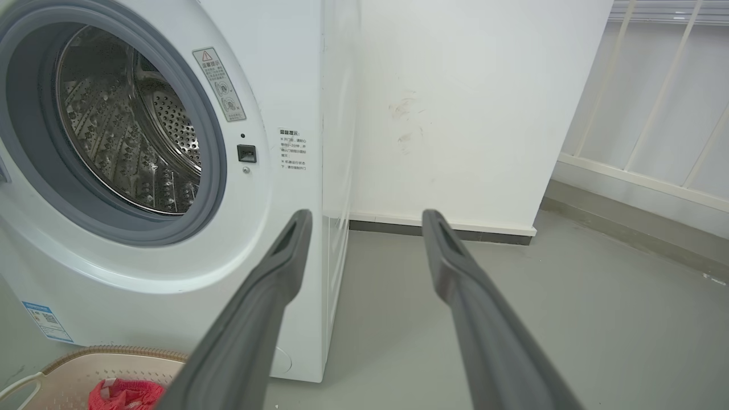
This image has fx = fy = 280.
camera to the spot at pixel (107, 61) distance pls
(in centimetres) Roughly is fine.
58 cm
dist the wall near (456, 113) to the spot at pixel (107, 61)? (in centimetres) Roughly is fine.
89 cm
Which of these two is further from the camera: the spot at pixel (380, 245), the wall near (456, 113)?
the spot at pixel (380, 245)
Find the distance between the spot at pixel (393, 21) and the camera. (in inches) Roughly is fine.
31 in
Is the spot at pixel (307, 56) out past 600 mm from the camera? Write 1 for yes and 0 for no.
0
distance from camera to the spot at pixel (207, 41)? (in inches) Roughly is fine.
12 in
